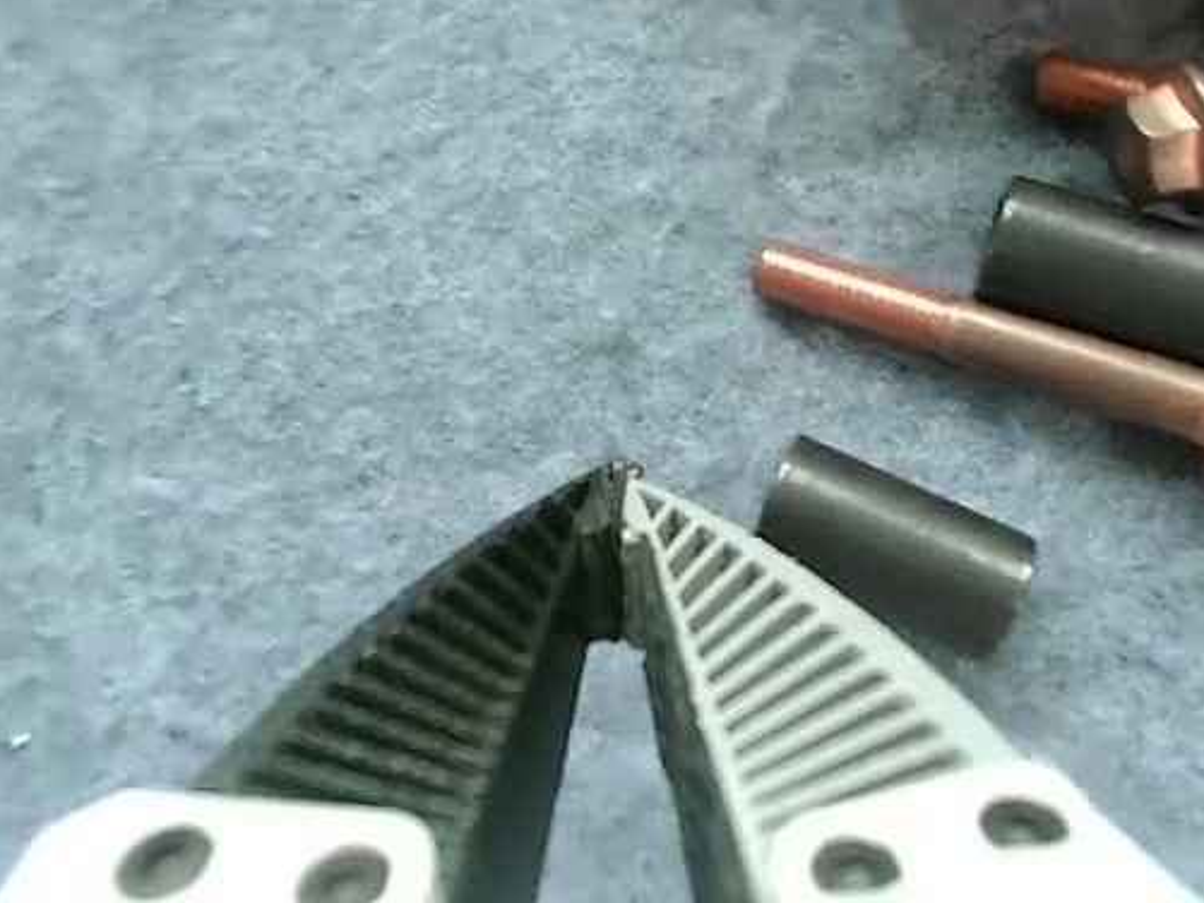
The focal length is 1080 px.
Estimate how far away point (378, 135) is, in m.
0.178
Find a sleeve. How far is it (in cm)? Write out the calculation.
Position in the image: (895, 541)
Edge pixels: (766, 493), (1018, 607)
Span in pixels = √((1018 − 766)² + (607 − 493)²) = 277 px
Physical span ≈ 3.4 cm
Depth = focal length × physical span ÷ span in pixels = 1080 × 3.4 ÷ 277 = 13.3 cm
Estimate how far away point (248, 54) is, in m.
0.185
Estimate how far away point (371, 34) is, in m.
0.182
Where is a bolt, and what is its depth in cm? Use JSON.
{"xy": [1022, 356], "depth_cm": 14.8}
